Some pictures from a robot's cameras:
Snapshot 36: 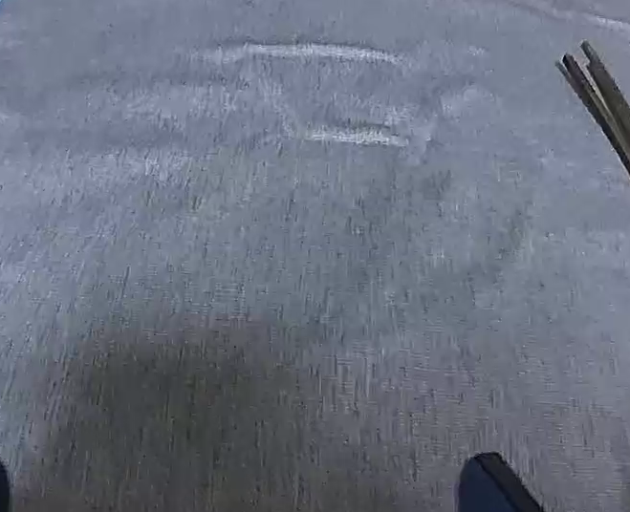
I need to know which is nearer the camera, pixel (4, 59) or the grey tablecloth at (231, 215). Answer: Looks like the grey tablecloth at (231, 215).
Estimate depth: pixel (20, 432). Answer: 16.7cm.
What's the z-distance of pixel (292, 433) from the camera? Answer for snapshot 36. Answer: Depth: 18.1cm.
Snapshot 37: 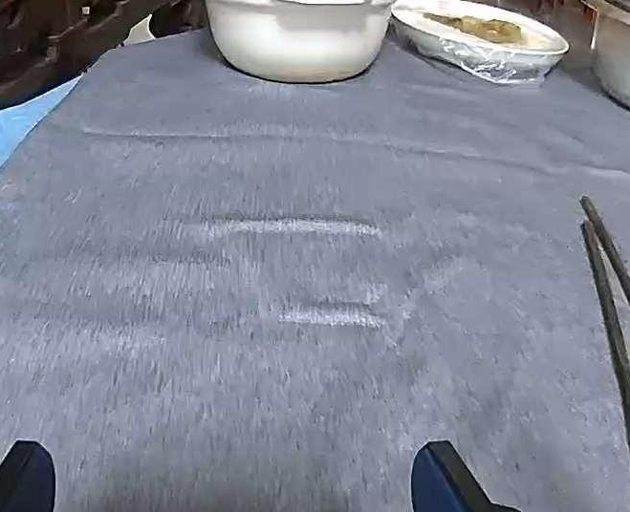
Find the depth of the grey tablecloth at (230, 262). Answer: Maybe 29.0cm.
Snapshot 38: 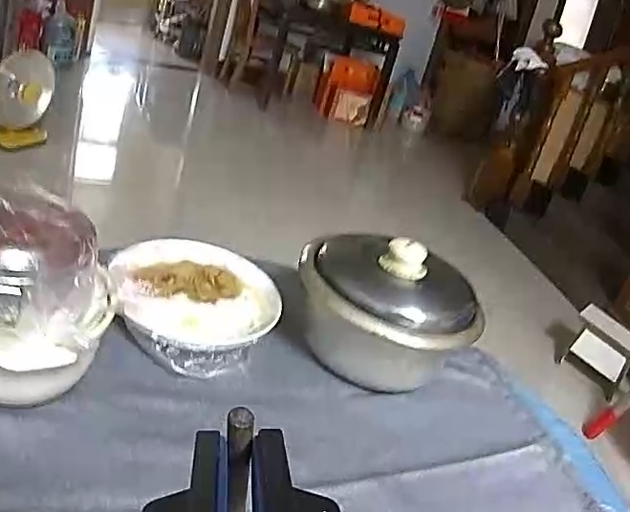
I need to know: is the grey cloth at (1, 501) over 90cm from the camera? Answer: Nope
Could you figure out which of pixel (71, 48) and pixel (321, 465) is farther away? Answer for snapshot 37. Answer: pixel (71, 48)
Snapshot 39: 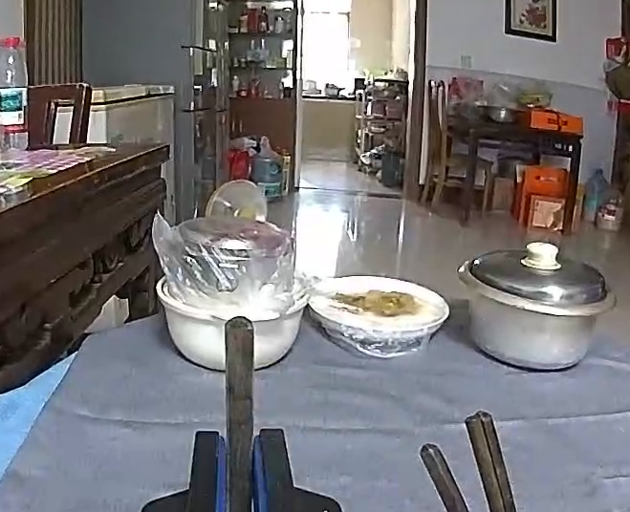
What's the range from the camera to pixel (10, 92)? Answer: About 97.3cm from the camera.
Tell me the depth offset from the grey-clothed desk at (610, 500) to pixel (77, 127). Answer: 96.8cm more distance.
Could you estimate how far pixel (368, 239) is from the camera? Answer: Somewhere near 363.0cm.
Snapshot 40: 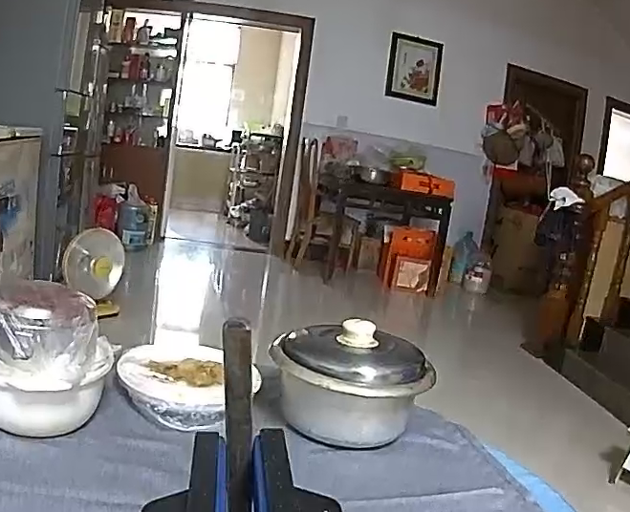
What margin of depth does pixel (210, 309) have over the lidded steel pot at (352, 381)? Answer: Approximately 251.0cm.
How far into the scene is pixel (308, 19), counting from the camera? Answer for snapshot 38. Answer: It's about 401.9cm away.
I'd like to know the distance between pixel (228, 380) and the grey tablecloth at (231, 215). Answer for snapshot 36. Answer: About 7.1cm.
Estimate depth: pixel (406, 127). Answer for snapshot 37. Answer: It's about 42.9cm away.
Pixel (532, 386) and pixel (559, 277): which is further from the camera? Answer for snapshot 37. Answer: I think pixel (559, 277).
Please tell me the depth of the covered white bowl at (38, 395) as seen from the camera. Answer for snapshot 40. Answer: Maybe 56.6cm.
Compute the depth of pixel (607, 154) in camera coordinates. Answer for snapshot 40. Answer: Estimated at 549.7cm.
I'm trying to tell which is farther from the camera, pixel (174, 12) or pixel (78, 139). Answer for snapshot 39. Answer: I think pixel (174, 12).
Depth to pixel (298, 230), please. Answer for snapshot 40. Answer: The camera is 498.1cm from pixel (298, 230).
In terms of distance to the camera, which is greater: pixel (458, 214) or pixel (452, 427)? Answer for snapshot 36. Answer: Pixel (458, 214) is farther.
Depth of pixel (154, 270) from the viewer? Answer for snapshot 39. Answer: It's roughly 112.6cm from the lens.
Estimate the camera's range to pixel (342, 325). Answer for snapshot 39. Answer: Estimated at 74.9cm.
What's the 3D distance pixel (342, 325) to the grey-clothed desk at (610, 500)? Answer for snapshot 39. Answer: I get 40.0cm.
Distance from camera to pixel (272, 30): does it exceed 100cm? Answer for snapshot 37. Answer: Nope
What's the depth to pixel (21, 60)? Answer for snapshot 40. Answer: Its depth is about 272.1cm.
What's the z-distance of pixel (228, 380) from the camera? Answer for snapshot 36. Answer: Somewhere near 18.9cm.
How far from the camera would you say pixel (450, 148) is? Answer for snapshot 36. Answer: Its depth is about 27.0cm.
